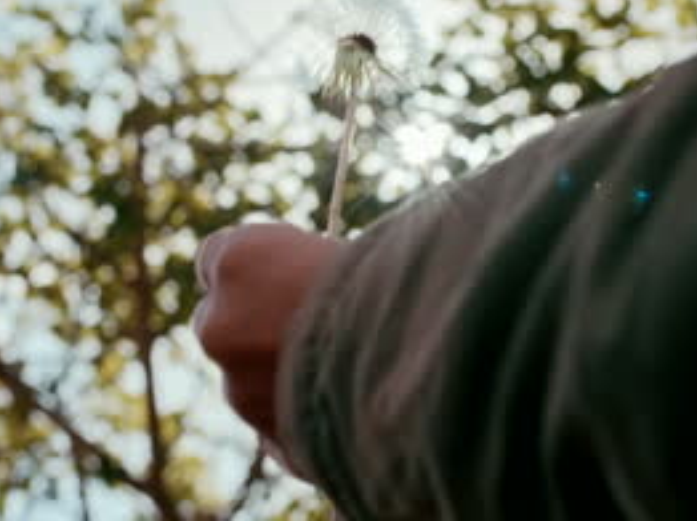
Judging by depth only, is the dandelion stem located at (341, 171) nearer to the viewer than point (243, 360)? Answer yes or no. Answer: No.
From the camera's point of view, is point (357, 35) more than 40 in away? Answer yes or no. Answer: Yes.
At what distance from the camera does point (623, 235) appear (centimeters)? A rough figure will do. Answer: 49 cm.
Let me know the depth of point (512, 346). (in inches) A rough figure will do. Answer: 20 in.
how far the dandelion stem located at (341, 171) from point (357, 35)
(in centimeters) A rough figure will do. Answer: 38 cm.
